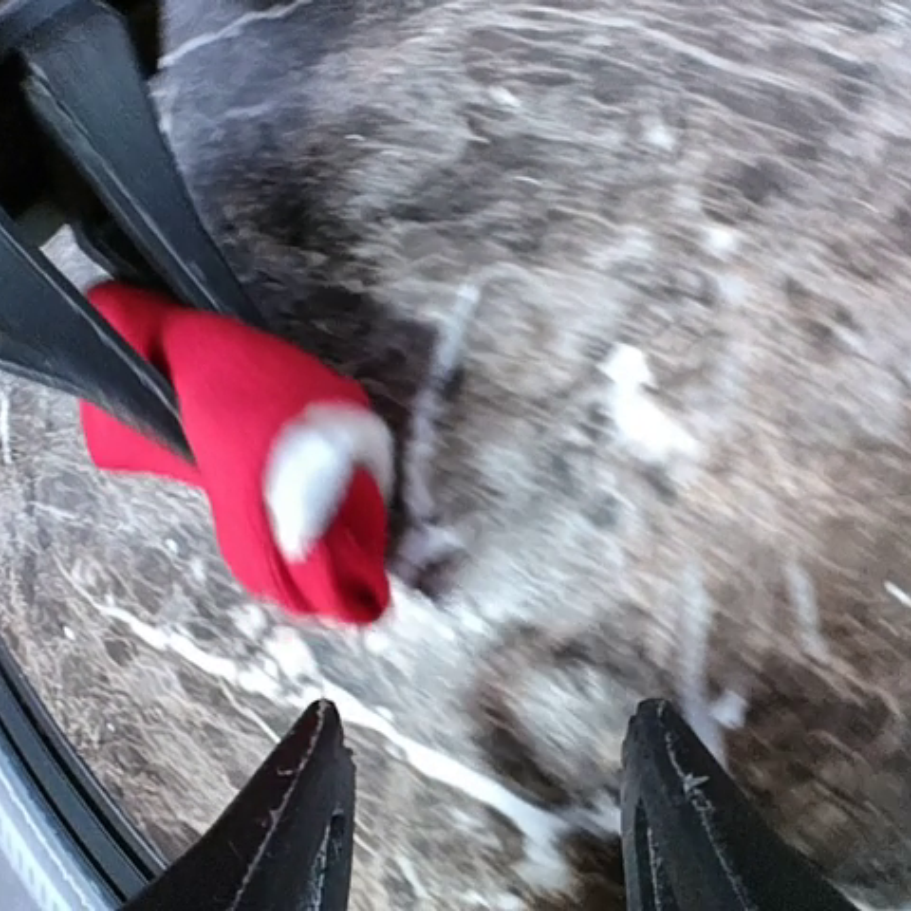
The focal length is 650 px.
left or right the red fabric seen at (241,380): left
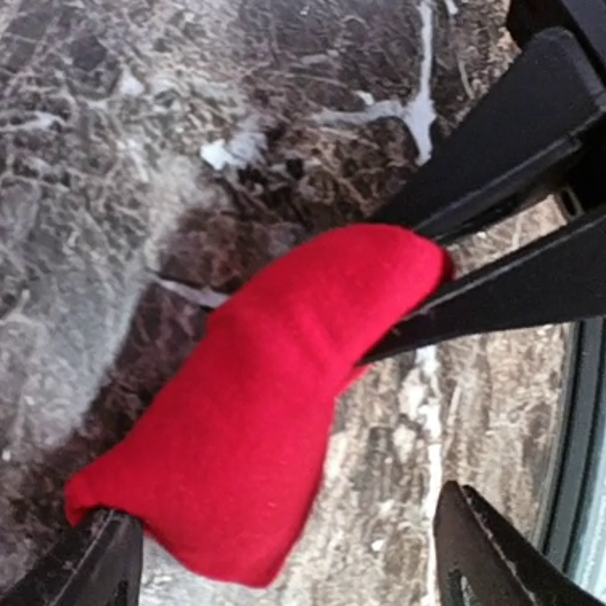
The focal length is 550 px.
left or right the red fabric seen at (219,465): left
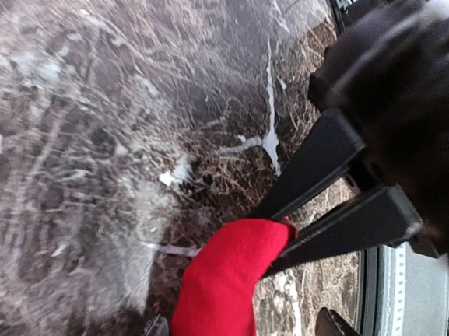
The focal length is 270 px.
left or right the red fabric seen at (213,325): left
